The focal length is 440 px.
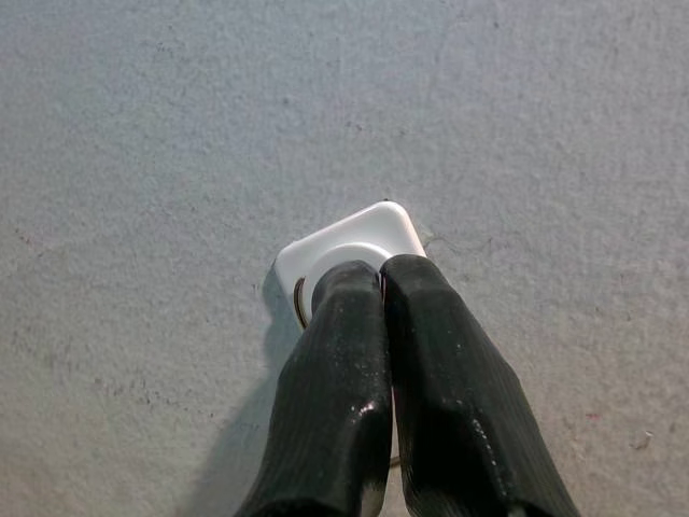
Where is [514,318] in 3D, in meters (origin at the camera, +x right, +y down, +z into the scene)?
(0.043, 0.017, 0.111)

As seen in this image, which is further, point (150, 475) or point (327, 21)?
point (150, 475)

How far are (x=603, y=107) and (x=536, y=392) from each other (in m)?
0.071

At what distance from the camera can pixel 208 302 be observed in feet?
0.463

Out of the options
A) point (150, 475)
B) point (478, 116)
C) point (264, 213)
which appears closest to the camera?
point (478, 116)

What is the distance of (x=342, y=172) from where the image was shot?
0.403ft

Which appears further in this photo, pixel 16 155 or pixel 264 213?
pixel 16 155

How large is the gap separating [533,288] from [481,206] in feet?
0.080

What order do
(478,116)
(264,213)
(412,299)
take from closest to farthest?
(412,299) → (478,116) → (264,213)

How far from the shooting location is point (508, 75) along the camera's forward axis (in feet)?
0.354

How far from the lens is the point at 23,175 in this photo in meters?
0.165

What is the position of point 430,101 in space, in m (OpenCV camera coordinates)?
(0.023, -0.040, 0.114)

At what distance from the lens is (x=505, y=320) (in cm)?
11.1

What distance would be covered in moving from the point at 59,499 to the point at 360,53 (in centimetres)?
19.5

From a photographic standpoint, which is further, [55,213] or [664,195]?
[55,213]

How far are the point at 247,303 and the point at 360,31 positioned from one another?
0.086 metres

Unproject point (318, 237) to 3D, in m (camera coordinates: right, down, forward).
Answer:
(-0.007, -0.004, 0.123)

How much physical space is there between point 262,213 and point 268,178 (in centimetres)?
1.1

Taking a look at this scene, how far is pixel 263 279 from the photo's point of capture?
5.27 inches

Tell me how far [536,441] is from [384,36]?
4.06 inches

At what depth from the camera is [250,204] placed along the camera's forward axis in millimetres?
134

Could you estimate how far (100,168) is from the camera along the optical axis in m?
0.153

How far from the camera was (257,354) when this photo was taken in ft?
0.447
